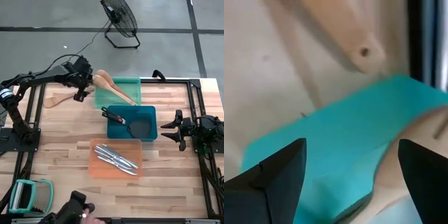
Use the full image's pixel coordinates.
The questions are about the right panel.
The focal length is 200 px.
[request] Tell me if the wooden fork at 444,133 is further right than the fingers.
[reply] yes
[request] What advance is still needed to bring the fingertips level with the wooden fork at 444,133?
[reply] 43 mm
